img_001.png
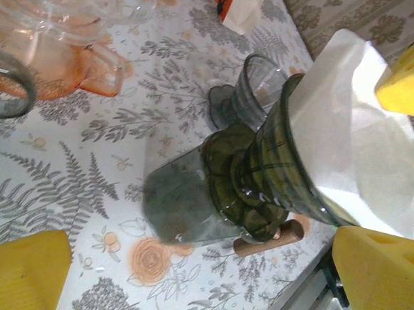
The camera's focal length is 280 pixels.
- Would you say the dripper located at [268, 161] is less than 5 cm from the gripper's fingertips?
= no
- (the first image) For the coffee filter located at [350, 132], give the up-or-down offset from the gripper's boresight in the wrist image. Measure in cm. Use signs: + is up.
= 1.6
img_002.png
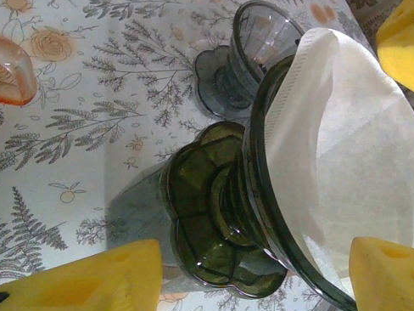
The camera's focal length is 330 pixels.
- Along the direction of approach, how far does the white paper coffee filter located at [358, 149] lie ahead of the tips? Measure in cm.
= 7.6
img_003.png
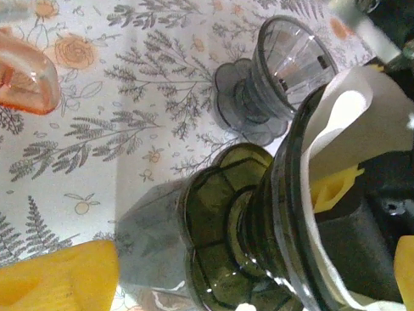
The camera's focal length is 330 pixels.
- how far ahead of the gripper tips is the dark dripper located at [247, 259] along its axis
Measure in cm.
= 4.9
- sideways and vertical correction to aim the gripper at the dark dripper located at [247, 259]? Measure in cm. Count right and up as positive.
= -0.3, -5.5
